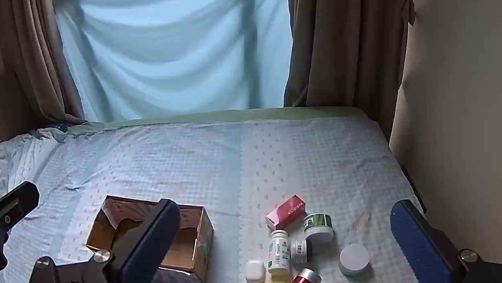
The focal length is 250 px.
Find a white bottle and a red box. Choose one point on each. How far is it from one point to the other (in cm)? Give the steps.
White bottle: pixel (278, 251), depth ~ 51.9 cm
Red box: pixel (293, 208), depth ~ 62.5 cm
Offset across the image ~ 8.4 cm
Depth offset = 62.5 - 51.9 = 10.6 cm
Straight-line distance = sqrt(offset across the image**2 + depth offset**2) = sqrt(8.4**2 + 10.6**2) = 13.5 cm
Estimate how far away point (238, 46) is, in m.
1.101
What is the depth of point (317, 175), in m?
0.754
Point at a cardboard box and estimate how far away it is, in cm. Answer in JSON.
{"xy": [172, 270], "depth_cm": 42.4}
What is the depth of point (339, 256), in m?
0.541
